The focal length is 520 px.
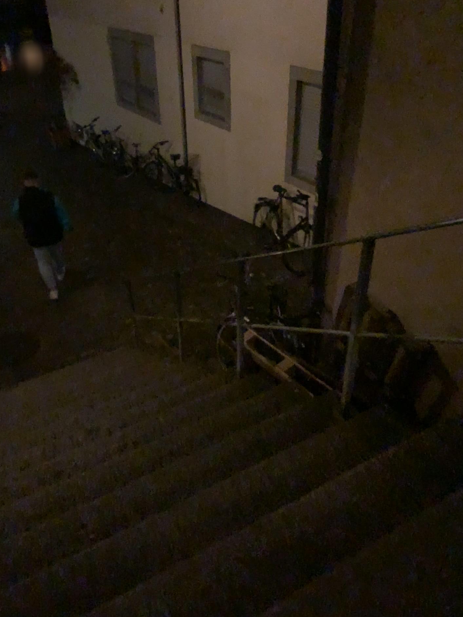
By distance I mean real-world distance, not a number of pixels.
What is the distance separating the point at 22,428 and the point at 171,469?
70.8 inches

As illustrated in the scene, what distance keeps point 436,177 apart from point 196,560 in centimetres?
267

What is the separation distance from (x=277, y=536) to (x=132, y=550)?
0.52 m

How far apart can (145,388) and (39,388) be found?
1.34 meters

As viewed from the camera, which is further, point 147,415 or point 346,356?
point 147,415

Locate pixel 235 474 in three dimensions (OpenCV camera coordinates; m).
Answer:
(0.02, 0.64, 2.04)

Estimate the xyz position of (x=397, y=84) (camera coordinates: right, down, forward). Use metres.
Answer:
(1.04, -1.40, 3.27)

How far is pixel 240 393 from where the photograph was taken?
311 centimetres

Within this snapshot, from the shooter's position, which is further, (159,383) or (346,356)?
(159,383)

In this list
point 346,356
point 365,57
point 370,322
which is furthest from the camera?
point 370,322

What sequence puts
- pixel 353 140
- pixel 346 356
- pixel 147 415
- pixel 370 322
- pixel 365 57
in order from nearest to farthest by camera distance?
pixel 346 356 < pixel 147 415 < pixel 365 57 < pixel 353 140 < pixel 370 322

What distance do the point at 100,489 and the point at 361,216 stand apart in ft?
8.66

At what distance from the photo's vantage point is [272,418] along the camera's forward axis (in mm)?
2513

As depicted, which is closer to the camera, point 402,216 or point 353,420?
point 353,420

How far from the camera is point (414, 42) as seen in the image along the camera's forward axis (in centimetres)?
308

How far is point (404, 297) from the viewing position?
3.79m

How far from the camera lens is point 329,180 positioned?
3829 millimetres

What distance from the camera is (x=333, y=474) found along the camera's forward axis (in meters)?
1.92

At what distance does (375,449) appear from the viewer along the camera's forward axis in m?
2.05

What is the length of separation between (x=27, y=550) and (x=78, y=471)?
0.67 m

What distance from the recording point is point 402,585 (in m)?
1.29

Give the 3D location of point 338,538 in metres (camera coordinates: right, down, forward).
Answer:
(0.31, 0.67, 1.54)

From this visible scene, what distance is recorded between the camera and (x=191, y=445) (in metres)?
2.51
